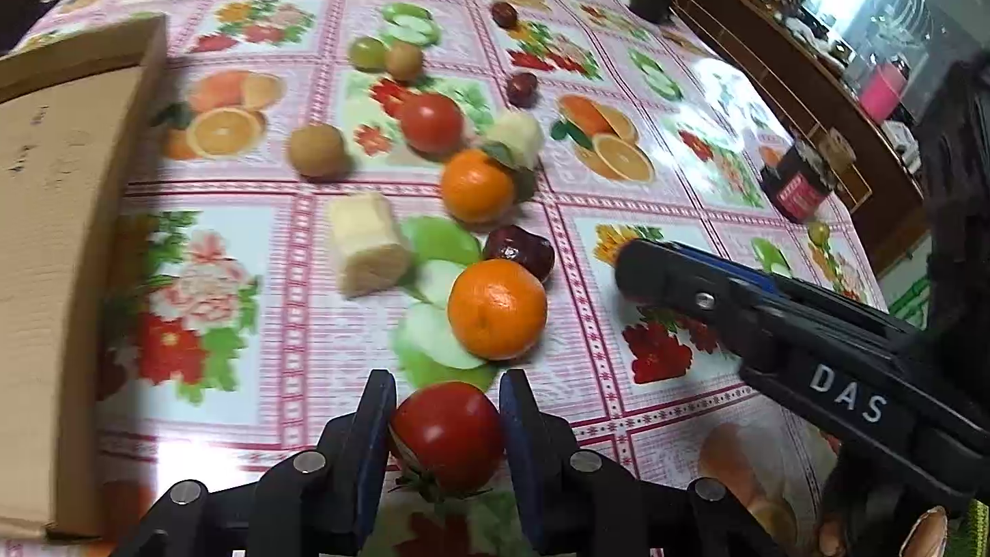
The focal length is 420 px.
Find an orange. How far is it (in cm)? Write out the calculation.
Position in the image: (496, 308)
Endpoints: (497, 259), (497, 361)
Apparent size = 361 - 259 = 102 px
Actual size ≈ 3.6 cm
Distance from the camera = focal length * actual size / apparent size = 420 * 3.6 / 102 = 14.8 cm
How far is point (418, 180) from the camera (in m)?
0.20
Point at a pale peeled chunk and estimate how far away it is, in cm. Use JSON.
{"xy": [369, 241], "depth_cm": 14.4}
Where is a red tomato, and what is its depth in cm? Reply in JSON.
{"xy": [447, 432], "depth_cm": 9.7}
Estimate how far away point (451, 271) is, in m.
0.18
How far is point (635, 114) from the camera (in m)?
0.29
